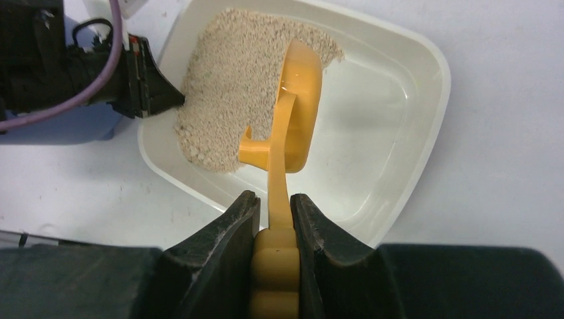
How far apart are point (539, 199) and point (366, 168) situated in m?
0.201

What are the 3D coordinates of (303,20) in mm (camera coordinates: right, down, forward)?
(34, -199, 413)

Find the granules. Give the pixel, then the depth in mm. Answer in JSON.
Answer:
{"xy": [233, 80], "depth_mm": 434}

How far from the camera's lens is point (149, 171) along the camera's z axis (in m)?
0.512

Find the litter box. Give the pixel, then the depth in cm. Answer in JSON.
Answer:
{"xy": [372, 113], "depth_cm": 39.0}

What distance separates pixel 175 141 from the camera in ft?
1.516

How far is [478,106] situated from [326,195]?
0.736 feet

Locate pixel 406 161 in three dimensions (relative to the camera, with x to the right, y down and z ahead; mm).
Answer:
(166, 3, 380)

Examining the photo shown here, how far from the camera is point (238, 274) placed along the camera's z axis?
3.18 inches

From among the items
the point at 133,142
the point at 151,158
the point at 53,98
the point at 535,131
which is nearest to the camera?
the point at 53,98

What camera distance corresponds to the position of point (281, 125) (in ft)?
0.568

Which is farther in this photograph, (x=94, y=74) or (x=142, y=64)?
(x=142, y=64)

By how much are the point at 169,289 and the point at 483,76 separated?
1.425 ft

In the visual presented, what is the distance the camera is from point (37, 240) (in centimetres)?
59.0

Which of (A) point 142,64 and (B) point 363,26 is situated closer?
(A) point 142,64

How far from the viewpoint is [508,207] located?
0.347 metres

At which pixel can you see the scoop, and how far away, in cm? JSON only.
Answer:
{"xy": [298, 113], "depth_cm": 18.8}

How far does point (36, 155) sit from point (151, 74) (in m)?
0.432

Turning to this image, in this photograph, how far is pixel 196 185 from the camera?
1.434 feet

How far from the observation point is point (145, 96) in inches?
14.28
